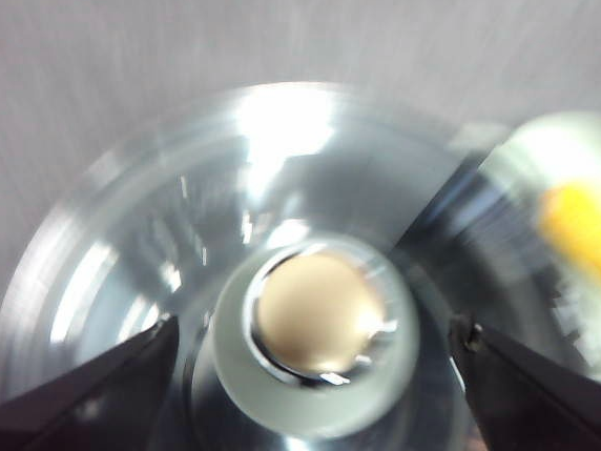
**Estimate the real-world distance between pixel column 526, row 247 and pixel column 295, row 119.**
12 cm

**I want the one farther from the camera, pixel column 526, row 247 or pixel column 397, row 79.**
Pixel column 397, row 79

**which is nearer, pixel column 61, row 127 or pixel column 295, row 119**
Pixel column 295, row 119

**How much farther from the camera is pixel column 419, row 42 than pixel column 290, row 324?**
31 cm

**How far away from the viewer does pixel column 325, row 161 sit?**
25 cm

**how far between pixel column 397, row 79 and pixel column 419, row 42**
5 cm

